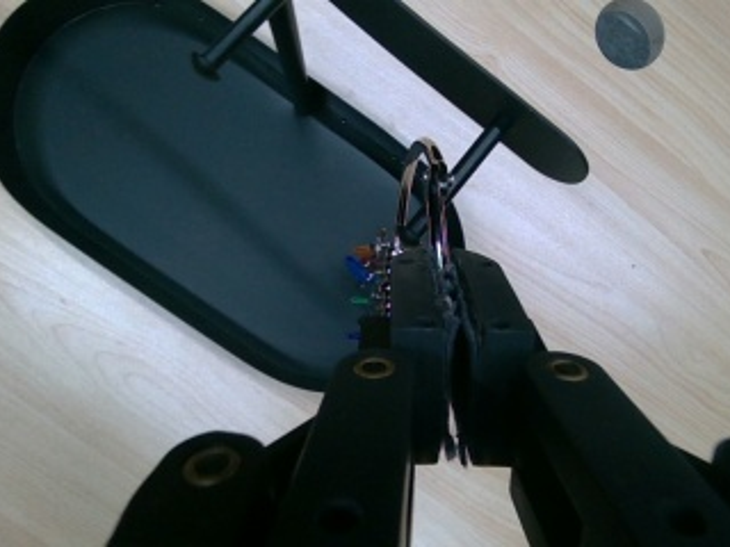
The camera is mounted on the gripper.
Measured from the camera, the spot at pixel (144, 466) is 31 cm away.
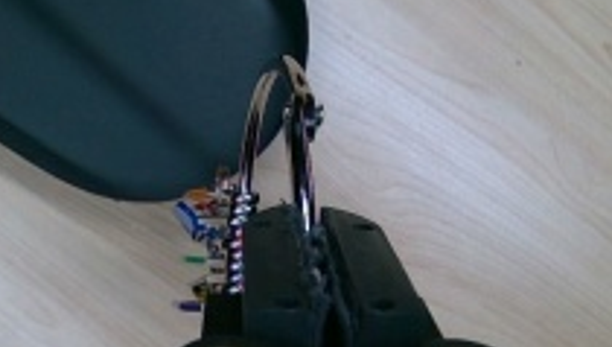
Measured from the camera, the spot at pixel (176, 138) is 32 cm away.
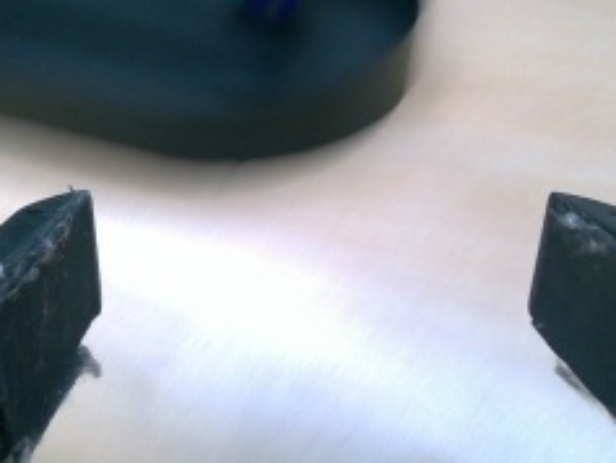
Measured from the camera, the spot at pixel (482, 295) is 16 cm away.
